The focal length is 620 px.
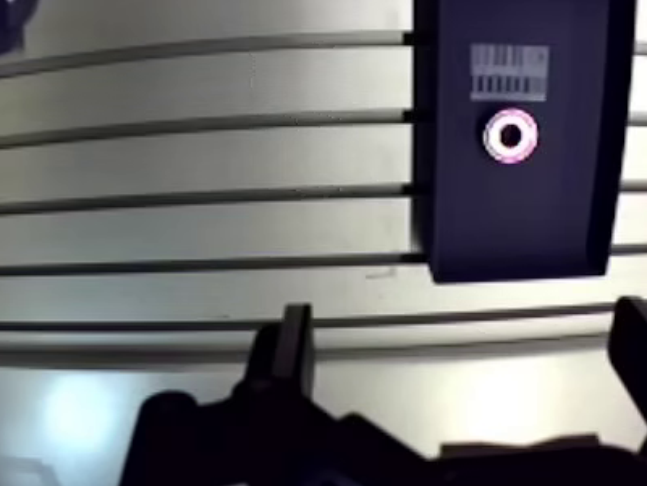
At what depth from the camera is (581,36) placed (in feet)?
1.168

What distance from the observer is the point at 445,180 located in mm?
397

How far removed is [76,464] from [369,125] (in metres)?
0.384

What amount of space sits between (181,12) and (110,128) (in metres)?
0.093

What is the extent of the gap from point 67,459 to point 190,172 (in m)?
0.293

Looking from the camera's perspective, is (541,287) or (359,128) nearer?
(359,128)

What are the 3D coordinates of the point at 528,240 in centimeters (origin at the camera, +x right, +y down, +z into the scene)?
(14.1, -0.2, 41.5)

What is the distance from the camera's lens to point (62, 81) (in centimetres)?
37.6

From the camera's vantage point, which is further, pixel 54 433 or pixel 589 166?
pixel 54 433

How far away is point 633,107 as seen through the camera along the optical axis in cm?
38.0

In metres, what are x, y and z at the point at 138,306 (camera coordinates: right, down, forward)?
(-0.137, 0.047, 0.445)

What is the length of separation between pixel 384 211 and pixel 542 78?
137 millimetres

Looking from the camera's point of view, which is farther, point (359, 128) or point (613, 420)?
point (613, 420)

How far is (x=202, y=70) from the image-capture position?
1.230ft

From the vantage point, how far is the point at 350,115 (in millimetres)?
393

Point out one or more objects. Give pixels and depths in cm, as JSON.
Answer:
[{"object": "barcode label", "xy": [510, 68], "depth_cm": 36.6}, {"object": "dark rectangular tray", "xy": [458, 225], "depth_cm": 41.0}, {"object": "bearing", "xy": [513, 136], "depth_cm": 38.1}]

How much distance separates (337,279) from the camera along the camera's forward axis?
1.429ft

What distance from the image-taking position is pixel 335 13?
0.360 m
